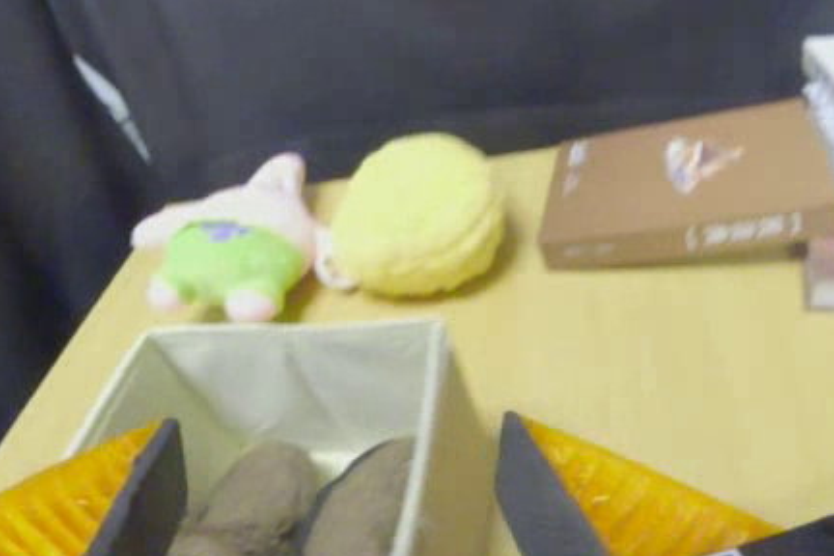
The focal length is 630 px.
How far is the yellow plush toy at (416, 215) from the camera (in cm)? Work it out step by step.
Physical span ~ 15.1 cm
Opposite edges: (338, 215), (504, 215)
Span in pixels = 504 - 338 = 166 px
Distance from the camera = focal length * physical span / span in pixels = 630 * 15.1 / 166 = 57.3 cm
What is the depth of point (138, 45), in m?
1.000
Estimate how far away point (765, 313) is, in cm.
43.5
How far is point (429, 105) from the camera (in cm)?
97.0
